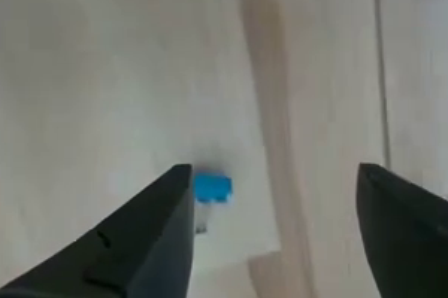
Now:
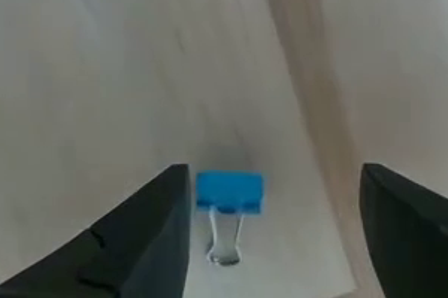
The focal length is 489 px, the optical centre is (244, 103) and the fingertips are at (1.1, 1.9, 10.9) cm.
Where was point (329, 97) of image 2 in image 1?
[282, 122]
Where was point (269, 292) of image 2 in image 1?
[223, 249]
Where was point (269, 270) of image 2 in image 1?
[225, 234]
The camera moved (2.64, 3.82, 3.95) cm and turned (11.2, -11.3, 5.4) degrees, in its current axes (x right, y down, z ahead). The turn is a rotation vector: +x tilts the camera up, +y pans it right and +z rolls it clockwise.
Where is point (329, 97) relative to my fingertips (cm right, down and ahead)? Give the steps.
Match in image 1: (282, 122)
Lens distortion: small
Corrected for the turn = (282, 122) rotated by (-11.2, 11.3, -5.4) degrees = (391, 214)
Disparity in y = 214 - 97 = 117 px
Pixels from centre = 214 - 103 = 111 px
Depth = (focal length * move down - pixels from centre * move ahead) / disparity = (489 * 3.82 - 111 * 3.95) / 117 = (1867.98 - 438.45) / 117 = 1429.53 / 117 = 12.2 cm
Right of the camera = (x - centre x) * depth / focal length = (329 - 244) * 12.2 / 489 = 2.1 cm
Down from the camera = (y - centre y) * depth / focal length = (97 - 103) * 12.2 / 489 = -0.1 cm
Offset = (right, down, depth) - fingertips = (2.1, -0.1, 12.2) - (1.1, 1.9, 10.9) = (1.0, -2.0, 1.3) cm
Between the fingers? no
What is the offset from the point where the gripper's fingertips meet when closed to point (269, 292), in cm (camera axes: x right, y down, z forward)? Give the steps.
Match in image 1: (223, 249)
Lens distortion: small
Corrected for the turn = (223, 249) rotated by (-11.2, 11.3, -5.4) degrees = (343, 361)
Disparity in x = 343 - 269 = 74 px
Pixels from centre = 343 - 244 = 99 px
Depth = (focal length * move right - pixels from centre * move ahead) / disparity = (489 * 2.64 - 99 * 3.95) / 74 = (1290.96 - 391.05) / 74 = 899.91 / 74 = 12.2 cm
Right of the camera = (x - centre x) * depth / focal length = (269 - 244) * 12.2 / 489 = 0.6 cm
Down from the camera = (y - centre y) * depth / focal length = (292 - 103) * 12.2 / 489 = 4.7 cm
Offset = (right, down, depth) - fingertips = (0.6, 4.7, 12.2) - (1.1, 1.9, 10.9) = (-0.5, 2.8, 1.3) cm
Between the fingers? no
